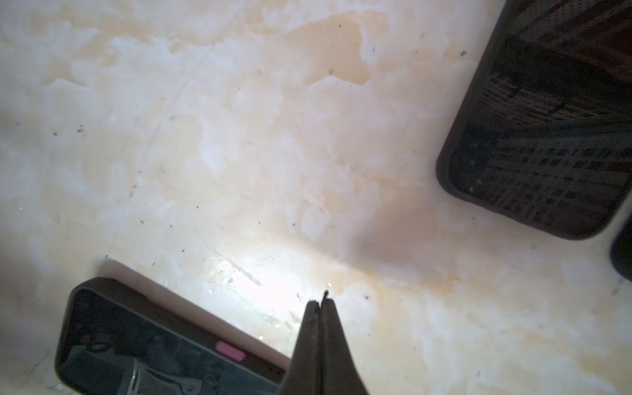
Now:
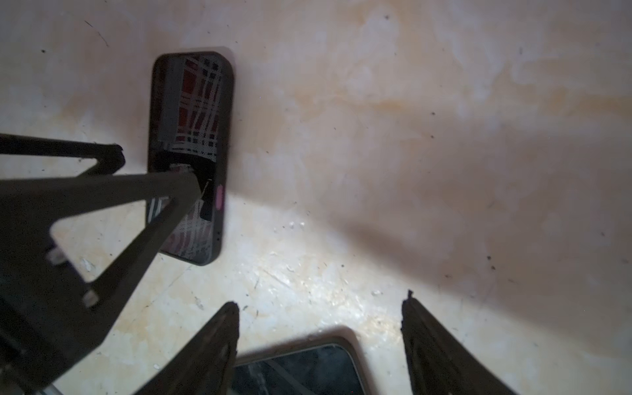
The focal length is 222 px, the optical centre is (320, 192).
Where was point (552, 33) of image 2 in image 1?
[503, 368]
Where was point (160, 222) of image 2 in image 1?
moved
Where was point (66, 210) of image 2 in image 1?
moved
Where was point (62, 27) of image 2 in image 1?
out of view
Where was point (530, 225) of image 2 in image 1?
out of view
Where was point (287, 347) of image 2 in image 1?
out of view
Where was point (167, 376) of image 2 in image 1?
on the gripper
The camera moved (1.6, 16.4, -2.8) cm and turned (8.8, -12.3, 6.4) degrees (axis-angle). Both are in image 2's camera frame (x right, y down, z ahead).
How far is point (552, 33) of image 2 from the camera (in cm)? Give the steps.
Same point in image 1: (503, 368)
Lens distortion: small, but non-square pixels can throw off triangulation
Depth by eye ~ 10.8 cm
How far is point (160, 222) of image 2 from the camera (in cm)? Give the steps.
Same point in image 1: it moved, so can't triangulate
Depth by eye ~ 11.5 cm
